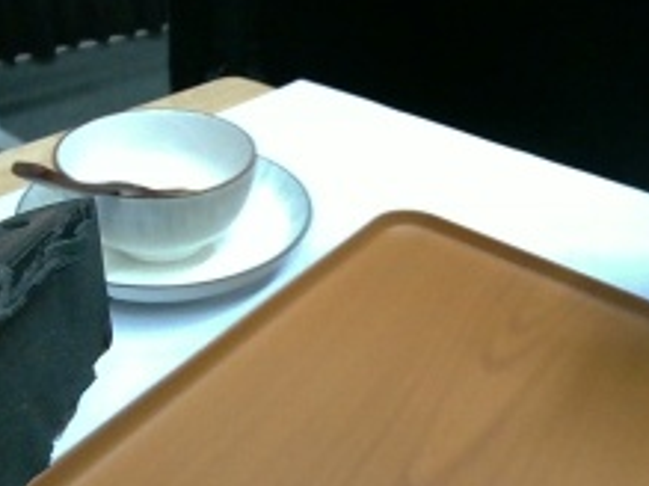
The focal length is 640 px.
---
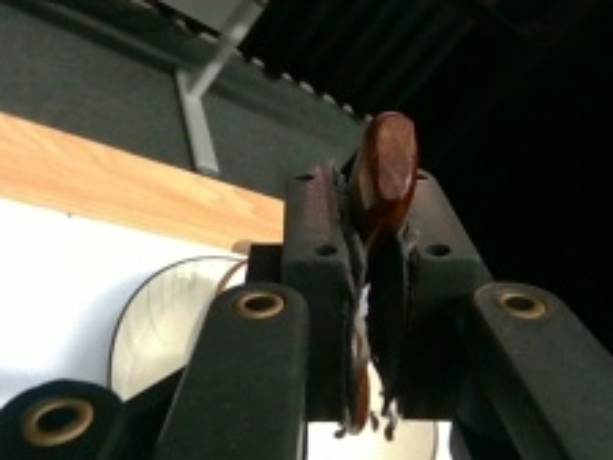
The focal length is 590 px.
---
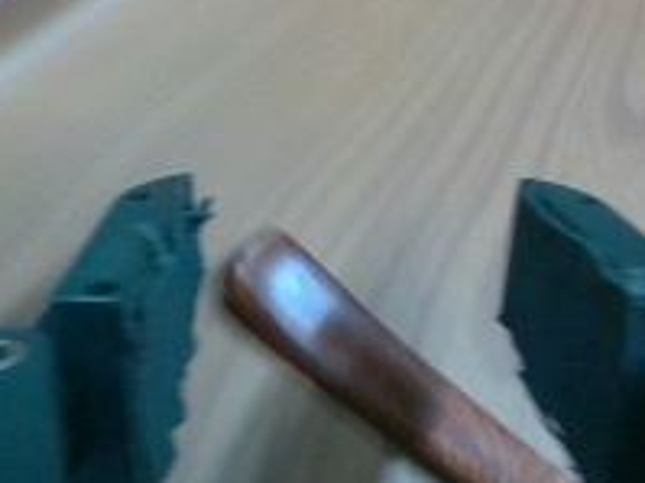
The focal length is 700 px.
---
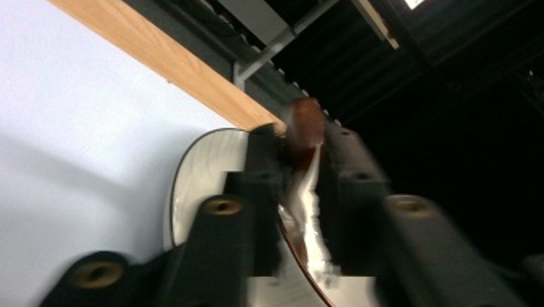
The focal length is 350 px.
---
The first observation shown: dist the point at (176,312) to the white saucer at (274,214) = 10.2 cm.
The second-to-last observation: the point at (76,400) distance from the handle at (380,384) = 4.4 cm.
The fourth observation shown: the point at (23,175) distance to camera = 14.6 cm.
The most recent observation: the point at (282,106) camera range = 213.9 cm.
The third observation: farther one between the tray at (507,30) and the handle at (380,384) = The tray.
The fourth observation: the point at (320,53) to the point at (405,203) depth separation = 221.7 cm.
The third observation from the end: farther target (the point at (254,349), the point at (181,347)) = The point at (181,347).
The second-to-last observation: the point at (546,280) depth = 9.1 cm.
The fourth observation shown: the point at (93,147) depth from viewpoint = 18.2 cm.
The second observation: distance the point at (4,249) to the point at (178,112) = 156.5 cm.
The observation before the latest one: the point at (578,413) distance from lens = 8.4 cm.
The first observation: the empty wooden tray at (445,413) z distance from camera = 32.3 cm.
